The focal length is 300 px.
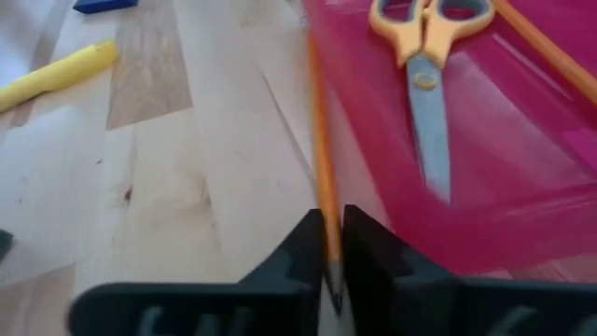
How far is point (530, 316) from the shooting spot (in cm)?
3.5

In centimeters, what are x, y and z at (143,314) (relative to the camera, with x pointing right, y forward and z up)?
(-1.9, 3.6, -1.8)

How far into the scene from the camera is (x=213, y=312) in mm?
36

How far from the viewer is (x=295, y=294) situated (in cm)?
3.6

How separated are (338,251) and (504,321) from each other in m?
0.065

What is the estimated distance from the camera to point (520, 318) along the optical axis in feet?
0.115

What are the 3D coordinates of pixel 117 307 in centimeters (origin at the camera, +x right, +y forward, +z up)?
(-2.2, 3.6, -1.7)

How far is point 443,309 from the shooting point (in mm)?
42

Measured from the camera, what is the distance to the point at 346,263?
3.69 inches

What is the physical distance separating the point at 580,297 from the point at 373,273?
0.041 metres

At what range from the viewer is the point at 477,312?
0.117ft

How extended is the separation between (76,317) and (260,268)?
33 millimetres

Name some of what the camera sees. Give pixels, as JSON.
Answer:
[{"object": "case wall", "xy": [377, 176]}]

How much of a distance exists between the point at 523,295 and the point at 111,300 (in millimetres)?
48

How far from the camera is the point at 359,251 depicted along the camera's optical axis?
0.081m
